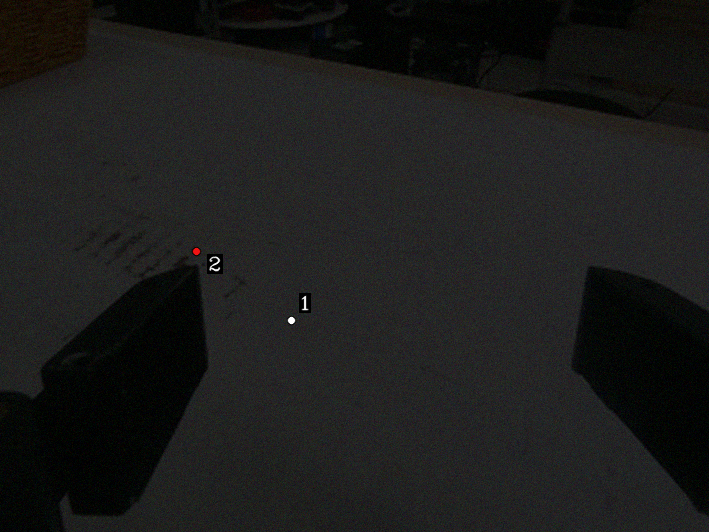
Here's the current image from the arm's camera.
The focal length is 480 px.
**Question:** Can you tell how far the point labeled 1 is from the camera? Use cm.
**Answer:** 21 centimetres from the camera.

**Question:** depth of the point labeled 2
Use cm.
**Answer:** 24 centimetres, roughly.

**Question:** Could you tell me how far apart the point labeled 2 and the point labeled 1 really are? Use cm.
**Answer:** About 7 centimetres, straight-line.

